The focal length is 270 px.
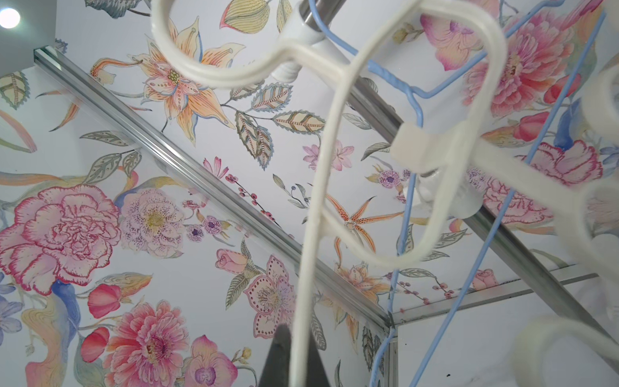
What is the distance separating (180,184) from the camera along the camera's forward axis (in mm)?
556

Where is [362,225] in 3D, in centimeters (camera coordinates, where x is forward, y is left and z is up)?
(57.4, -11.0, -6.3)

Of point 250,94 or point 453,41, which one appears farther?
point 250,94

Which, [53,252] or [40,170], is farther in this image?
[40,170]

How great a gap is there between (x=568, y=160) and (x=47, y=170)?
803mm

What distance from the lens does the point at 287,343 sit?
83mm

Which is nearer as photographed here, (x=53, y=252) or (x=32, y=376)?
(x=32, y=376)

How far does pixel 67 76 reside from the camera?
0.478 meters

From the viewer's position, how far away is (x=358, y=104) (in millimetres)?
203

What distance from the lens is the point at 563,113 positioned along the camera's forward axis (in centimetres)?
37.3

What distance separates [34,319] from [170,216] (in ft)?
0.751

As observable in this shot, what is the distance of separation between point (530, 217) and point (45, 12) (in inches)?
34.85

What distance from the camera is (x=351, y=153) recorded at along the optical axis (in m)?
0.478

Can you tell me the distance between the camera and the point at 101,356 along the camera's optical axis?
0.369 metres

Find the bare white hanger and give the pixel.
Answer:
(213, 76)

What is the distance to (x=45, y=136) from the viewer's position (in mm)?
434

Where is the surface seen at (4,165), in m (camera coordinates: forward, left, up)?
(0.383, 0.467, 0.040)

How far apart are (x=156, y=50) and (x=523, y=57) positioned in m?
0.541
